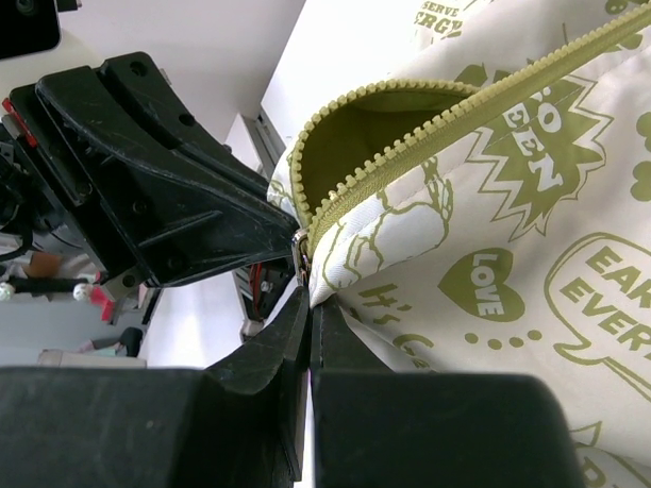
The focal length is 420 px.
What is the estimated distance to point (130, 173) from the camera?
0.608ft

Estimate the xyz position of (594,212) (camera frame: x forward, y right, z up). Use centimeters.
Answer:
(15.6, 10.2, 1.2)

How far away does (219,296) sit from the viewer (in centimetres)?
56.1

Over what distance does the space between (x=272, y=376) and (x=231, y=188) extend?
0.109 meters

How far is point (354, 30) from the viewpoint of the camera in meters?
0.411

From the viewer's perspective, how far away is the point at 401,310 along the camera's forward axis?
0.144 m

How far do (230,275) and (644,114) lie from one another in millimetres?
469

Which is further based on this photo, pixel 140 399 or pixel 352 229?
pixel 352 229

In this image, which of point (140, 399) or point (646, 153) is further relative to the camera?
point (646, 153)

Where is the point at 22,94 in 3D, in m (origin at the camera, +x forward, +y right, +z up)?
(0.170, -0.124, 0.061)

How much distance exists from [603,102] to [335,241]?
11.7 cm

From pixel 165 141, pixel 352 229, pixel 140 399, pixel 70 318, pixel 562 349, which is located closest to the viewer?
pixel 140 399

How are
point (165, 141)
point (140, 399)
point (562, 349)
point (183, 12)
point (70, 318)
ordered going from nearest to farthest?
1. point (140, 399)
2. point (562, 349)
3. point (165, 141)
4. point (183, 12)
5. point (70, 318)

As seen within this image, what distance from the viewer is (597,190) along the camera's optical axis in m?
0.156

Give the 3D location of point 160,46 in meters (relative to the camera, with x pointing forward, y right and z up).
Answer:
(0.584, -0.232, 0.278)

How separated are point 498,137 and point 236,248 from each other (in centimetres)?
11.0

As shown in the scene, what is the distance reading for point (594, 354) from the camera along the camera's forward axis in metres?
0.140

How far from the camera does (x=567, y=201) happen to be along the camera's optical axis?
15.5 centimetres

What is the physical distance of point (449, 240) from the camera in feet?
0.447

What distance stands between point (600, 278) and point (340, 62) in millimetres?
344

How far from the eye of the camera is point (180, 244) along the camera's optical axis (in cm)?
19.5

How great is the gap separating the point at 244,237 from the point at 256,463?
0.123 meters

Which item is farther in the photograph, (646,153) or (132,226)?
(132,226)
